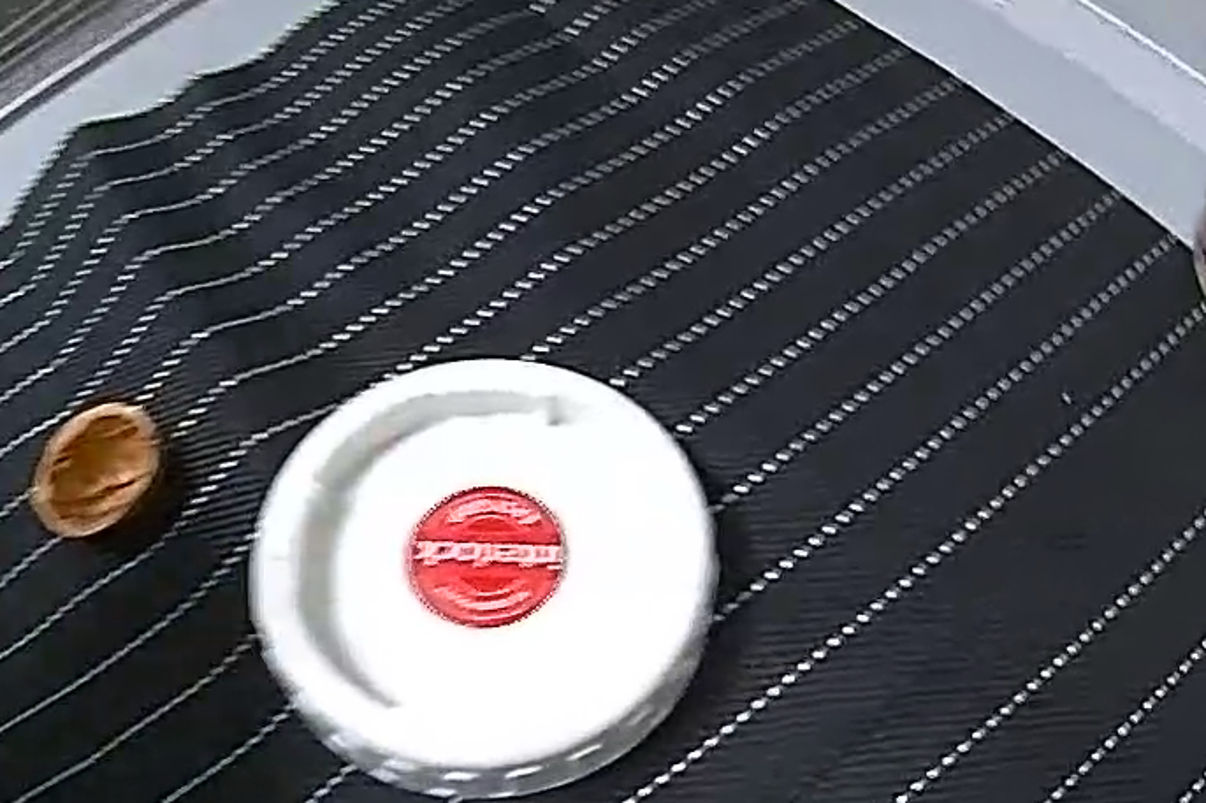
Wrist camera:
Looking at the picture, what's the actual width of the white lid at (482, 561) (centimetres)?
It measures about 9.4 cm.
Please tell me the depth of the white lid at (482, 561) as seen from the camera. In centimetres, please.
The camera is 22.4 cm from the white lid at (482, 561).
